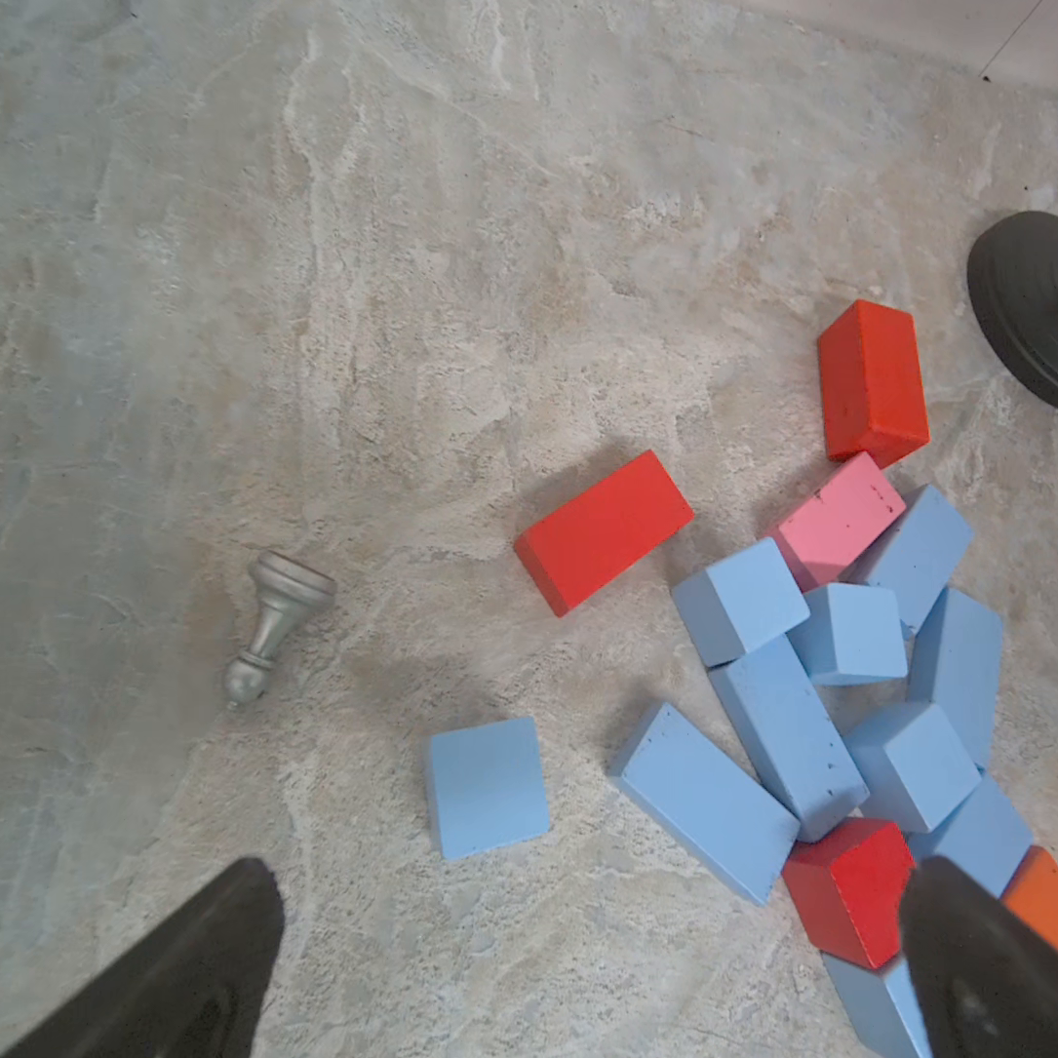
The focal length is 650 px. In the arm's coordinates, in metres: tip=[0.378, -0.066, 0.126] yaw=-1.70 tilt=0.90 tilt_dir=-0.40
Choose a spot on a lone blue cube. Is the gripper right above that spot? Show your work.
Lone blue cube: at (487, 787)
Spot straight below the gripper: (494, 841)
Gap right in the image ~ -0.003 m
Gap up in the image ~ 0.012 m
Image right, in the arm's axes = (cos(yaw), sin(yaw)) = (cos(-1.70), sin(-1.70)) = (-0.129, -0.992)
Image up, in the arm's axes = (-sin(yaw), cos(yaw)) = (0.992, -0.129)
Move = gap right * image right + gap up * image up = -0.003 * (-0.129, -0.992) + 0.012 * (0.992, -0.129) = (0.012, 0.001) m
New position = tip + move = (0.378, -0.066) + (0.012, 0.001) = (0.390, -0.065) m
Length of the move = sqrt(0.012**2 + 0.001**2) = 0.012 m
Lined up (within 0.02 m)? 0.012 < 0.02, so yes
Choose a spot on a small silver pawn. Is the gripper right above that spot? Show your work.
Small silver pawn: at (275, 637)
Spot straight below the gripper: (494, 841)
Gap right in the image ~ -0.061 m
Gap up in the image ~ 0.049 m
Image right, in the arm's axes = (cos(yaw), sin(yaw)) = (cos(-1.70), sin(-1.70)) = (-0.129, -0.992)
Image up, in the arm's axes = (-sin(yaw), cos(yaw)) = (0.992, -0.129)
Move = gap right * image right + gap up * image up = -0.061 * (-0.129, -0.992) + 0.049 * (0.992, -0.129) = (0.056, 0.054) m
New position = tip + move = (0.378, -0.066) + (0.056, 0.054) = (0.434, -0.012) m
Length of the move = sqrt(0.056**2 + 0.054**2) = 0.078 m
Lined up (within 0.02 m)? 0.078 >= 0.02, so no
